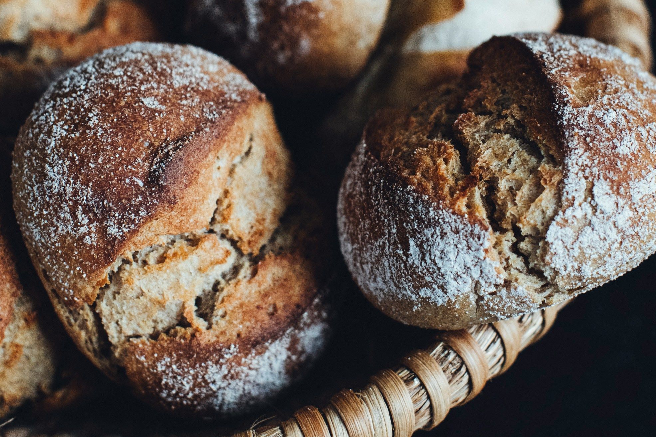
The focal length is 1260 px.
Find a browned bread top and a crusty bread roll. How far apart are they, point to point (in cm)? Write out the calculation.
Browned bread top: pixel (518, 183), depth ≈ 28.9 cm
Crusty bread roll: pixel (173, 229), depth ≈ 30.1 cm
Gap in the image plane ≈ 8.1 cm
Depth gap = 30.1 − 28.9 = 1.2 cm
Distance = √(gap in the image plane² + depth gap²) = √(8.1² + 1.2²) = 8.2 cm
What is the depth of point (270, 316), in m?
0.31
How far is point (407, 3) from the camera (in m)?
0.38
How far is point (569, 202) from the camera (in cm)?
28.3
